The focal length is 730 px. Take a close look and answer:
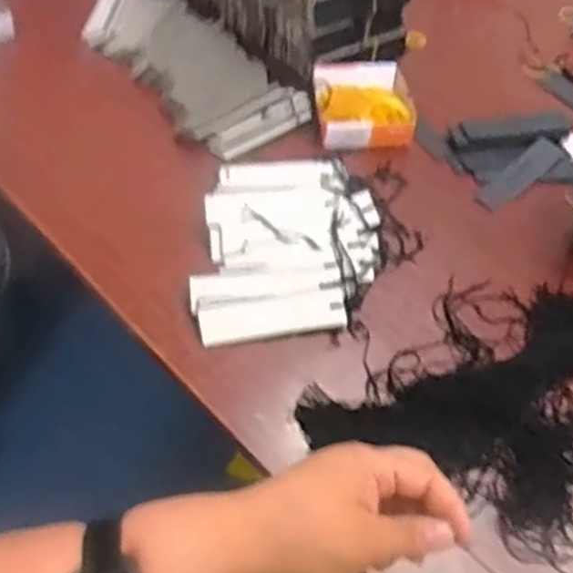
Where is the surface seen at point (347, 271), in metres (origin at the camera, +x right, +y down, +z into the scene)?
(0.054, -0.012, 0.666)

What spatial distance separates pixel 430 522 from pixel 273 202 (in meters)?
0.393

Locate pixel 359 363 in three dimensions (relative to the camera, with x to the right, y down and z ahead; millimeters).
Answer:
(61, 65, 618)

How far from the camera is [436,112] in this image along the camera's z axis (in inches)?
35.21

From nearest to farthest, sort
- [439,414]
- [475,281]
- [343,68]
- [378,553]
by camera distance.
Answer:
[378,553] → [439,414] → [475,281] → [343,68]

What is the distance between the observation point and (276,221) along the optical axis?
2.274 feet

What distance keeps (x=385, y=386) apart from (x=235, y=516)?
27.0 centimetres

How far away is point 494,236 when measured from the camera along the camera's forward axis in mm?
747

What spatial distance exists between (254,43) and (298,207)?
33.1 centimetres

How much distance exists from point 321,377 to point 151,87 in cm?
45.3

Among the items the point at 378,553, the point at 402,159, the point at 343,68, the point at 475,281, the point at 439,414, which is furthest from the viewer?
the point at 343,68

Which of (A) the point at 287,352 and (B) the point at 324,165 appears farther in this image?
(B) the point at 324,165

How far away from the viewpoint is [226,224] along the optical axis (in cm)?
69.0

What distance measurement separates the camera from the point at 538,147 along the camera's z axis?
0.837 metres

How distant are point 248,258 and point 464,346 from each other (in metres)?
0.207

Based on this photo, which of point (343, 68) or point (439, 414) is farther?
point (343, 68)

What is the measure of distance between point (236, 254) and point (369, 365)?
16.2 centimetres

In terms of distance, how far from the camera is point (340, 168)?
2.481 ft

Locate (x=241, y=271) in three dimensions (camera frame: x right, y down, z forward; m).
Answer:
(-0.040, -0.013, 0.649)

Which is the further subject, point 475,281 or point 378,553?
point 475,281

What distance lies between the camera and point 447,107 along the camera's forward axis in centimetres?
90.4

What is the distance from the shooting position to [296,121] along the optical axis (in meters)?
0.832

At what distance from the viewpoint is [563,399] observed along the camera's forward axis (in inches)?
23.93
